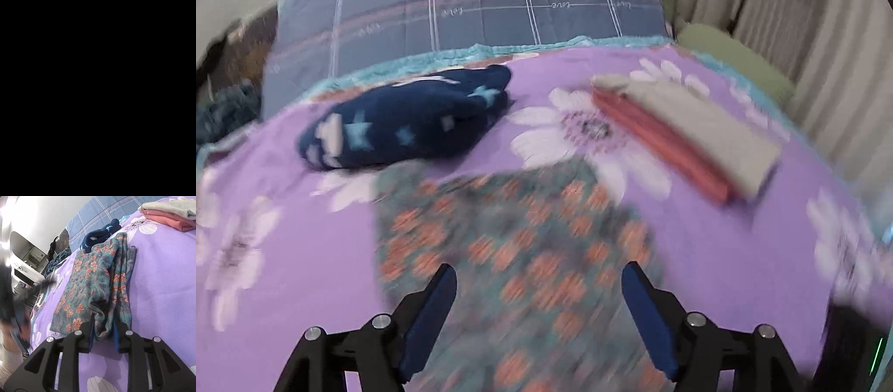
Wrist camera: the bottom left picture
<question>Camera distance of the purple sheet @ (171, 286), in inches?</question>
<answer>3.2 inches</answer>
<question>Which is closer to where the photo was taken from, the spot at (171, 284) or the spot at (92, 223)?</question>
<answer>the spot at (171, 284)</answer>
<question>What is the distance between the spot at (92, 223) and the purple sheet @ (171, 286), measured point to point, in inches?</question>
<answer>38.4 inches</answer>
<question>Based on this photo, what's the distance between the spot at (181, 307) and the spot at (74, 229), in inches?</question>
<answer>47.2 inches</answer>
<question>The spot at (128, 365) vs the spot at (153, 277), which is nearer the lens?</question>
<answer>the spot at (128, 365)</answer>
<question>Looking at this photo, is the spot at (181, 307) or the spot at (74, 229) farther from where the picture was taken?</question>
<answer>the spot at (74, 229)</answer>
